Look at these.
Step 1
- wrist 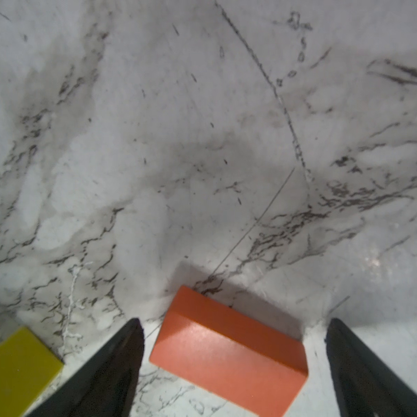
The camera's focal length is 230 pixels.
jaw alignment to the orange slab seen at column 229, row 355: 0.2 centimetres to the left / 0.6 centimetres down
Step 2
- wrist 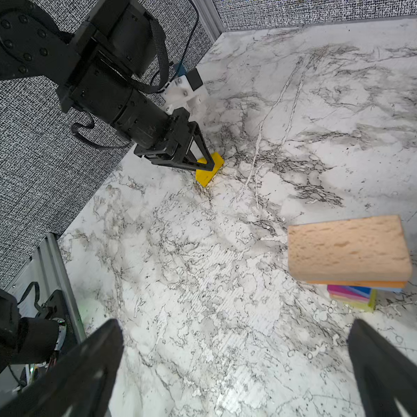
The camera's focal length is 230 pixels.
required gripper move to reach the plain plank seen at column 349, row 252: 6.1 centimetres to the right / 0.9 centimetres up / 3.6 centimetres forward
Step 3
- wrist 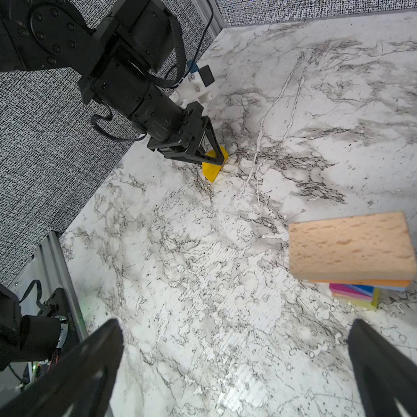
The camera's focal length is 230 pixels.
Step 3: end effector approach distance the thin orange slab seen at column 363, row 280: 3.2 centimetres
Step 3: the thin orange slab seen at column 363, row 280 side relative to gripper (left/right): right
